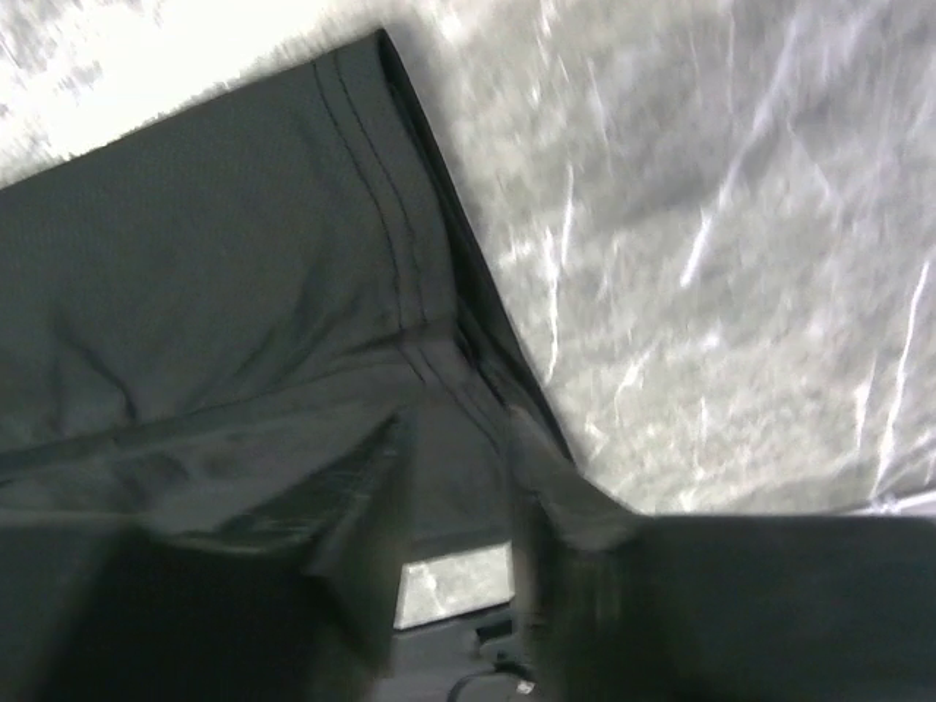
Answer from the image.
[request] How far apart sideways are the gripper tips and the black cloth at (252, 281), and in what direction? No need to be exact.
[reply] From here, 3 inches to the left.
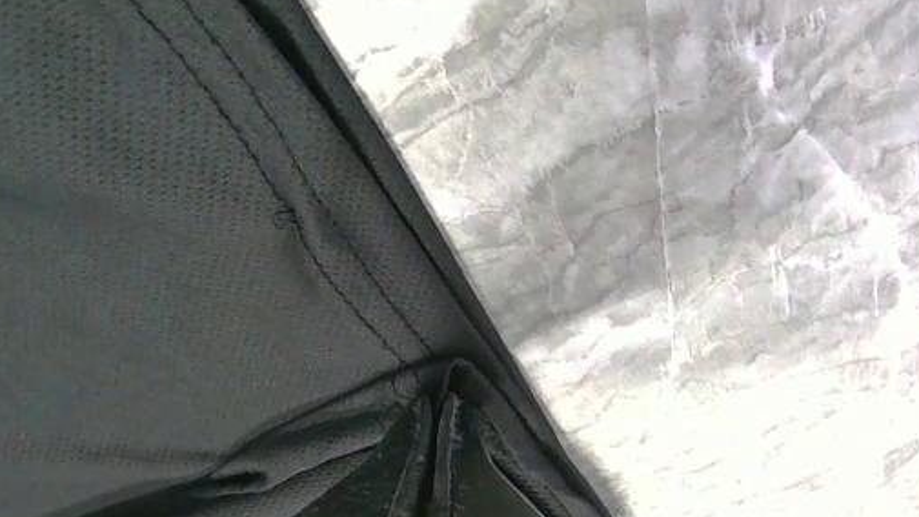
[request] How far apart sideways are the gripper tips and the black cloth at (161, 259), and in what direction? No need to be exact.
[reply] From here, 2 inches to the left.
